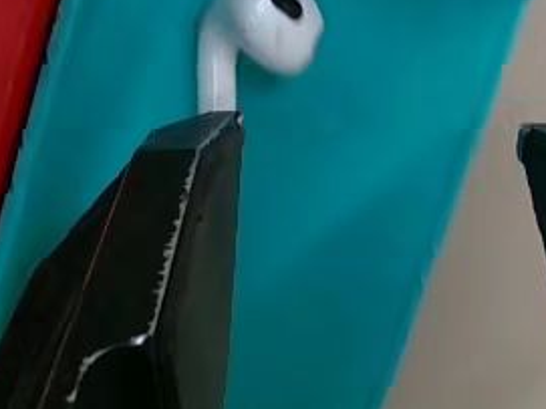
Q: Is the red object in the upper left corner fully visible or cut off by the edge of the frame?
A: It is cut off by the edge of the frame.
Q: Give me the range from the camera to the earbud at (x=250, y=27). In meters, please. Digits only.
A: 0.119
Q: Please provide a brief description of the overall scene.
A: A dark, angular gripper finger with worn edges extends over a flat surface towards a small, rounded object with a stem. A differently coloured object is partly visible in the upper left corner, and a pale surface lies to the right. Another dark piece, probably the opposite gripper finger, is just visible at the right edge.
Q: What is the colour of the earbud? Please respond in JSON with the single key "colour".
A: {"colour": "white"}
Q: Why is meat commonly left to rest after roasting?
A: Resting allows the juices to settle within the meat, so that less is lost when it is carved.
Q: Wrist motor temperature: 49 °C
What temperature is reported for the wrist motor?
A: 49 °C
